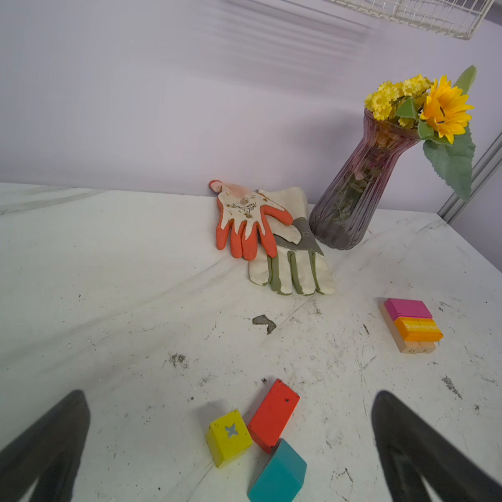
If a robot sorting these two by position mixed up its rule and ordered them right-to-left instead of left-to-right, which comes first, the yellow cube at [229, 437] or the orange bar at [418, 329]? the orange bar
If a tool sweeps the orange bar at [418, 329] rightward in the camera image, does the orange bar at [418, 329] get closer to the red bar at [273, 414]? no
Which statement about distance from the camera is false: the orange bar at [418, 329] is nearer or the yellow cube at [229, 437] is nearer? the orange bar is nearer
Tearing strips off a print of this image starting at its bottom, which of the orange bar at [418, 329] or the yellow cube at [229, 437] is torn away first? the yellow cube
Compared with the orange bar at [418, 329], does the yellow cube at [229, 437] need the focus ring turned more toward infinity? no
